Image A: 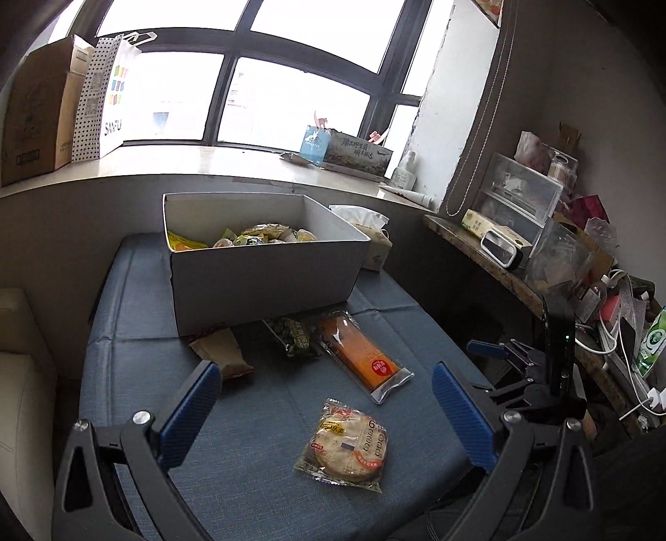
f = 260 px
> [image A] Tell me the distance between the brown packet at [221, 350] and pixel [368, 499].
22.7 cm
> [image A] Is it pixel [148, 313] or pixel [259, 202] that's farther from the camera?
The more distant is pixel [259, 202].
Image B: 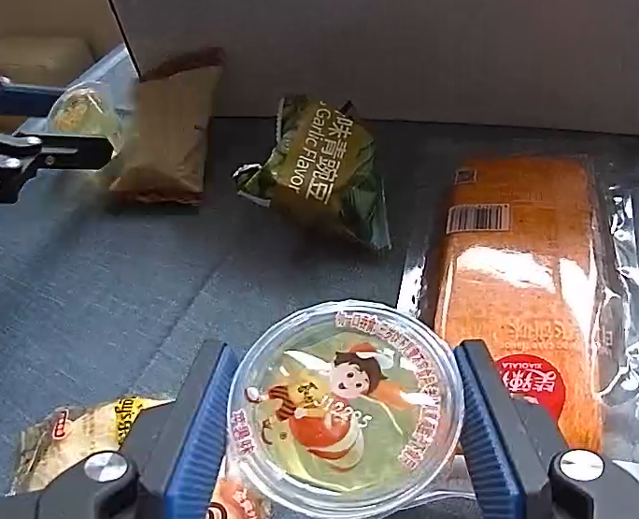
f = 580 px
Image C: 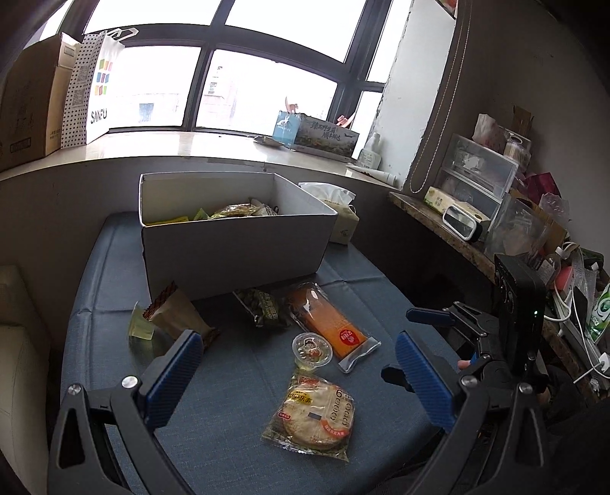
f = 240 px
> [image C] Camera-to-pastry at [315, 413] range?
I'd estimate 19.7 cm.
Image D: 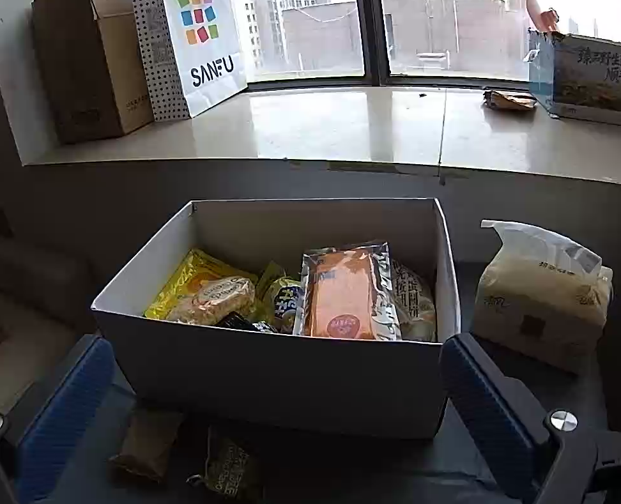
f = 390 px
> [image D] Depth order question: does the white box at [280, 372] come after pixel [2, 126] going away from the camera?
No.
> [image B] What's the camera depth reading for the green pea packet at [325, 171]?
It's 21.6 cm away.
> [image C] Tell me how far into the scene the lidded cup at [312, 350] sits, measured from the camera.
I'd say 25.2 cm.
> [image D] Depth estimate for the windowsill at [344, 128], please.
Depth: 62.3 cm.
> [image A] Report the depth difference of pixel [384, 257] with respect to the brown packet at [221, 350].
Roughly 29.6 cm farther from the camera.
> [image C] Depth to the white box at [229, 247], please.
28.1 cm from the camera.
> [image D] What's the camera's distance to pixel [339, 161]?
Approximately 49.6 cm.
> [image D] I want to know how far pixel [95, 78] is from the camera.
Pixel [95, 78] sits about 71.9 cm away.
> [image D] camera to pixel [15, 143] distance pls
It's roughly 72.4 cm from the lens.
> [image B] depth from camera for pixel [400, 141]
It's roughly 26.3 cm from the lens.
